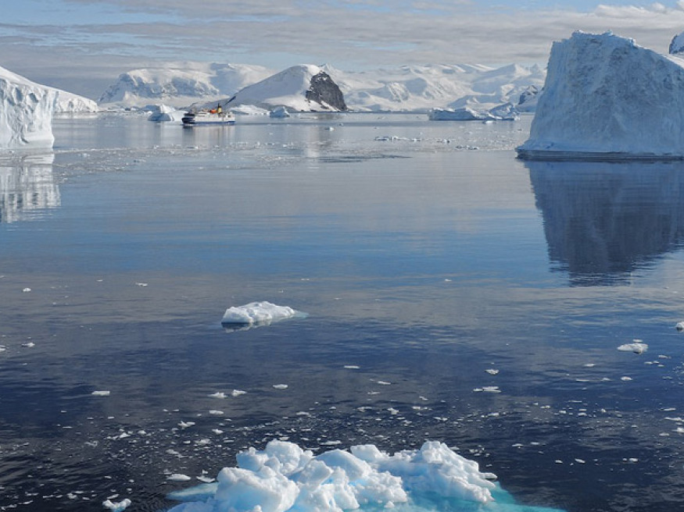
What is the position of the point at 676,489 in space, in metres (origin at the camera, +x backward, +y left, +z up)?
(-6.98, -2.40, -1.68)

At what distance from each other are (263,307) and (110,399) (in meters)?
3.68

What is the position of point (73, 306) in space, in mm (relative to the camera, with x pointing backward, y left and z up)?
(-12820, 3554, -666)

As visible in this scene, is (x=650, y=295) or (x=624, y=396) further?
(x=650, y=295)

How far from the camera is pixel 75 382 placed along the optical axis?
9.44m

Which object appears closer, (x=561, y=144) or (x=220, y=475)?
(x=220, y=475)

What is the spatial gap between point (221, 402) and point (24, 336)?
3.47 metres

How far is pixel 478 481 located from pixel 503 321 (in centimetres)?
533

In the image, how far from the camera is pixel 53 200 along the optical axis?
2667 cm

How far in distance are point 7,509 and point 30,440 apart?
1.30 metres

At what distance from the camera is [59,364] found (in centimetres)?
1007

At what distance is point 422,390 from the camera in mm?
9230

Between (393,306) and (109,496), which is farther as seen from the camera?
(393,306)

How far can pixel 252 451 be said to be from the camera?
7103mm

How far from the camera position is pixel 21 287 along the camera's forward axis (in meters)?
14.0

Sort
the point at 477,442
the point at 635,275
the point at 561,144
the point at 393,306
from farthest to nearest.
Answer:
1. the point at 561,144
2. the point at 635,275
3. the point at 393,306
4. the point at 477,442

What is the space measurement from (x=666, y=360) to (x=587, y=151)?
1426 inches

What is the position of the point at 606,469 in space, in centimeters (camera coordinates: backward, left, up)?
(-735, -200, -162)

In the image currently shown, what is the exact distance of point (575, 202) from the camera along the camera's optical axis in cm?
2642

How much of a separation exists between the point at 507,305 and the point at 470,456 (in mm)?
5642

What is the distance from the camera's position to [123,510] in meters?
6.60

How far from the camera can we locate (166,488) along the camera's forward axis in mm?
6959

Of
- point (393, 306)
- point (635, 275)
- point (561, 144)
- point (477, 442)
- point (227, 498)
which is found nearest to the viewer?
point (227, 498)
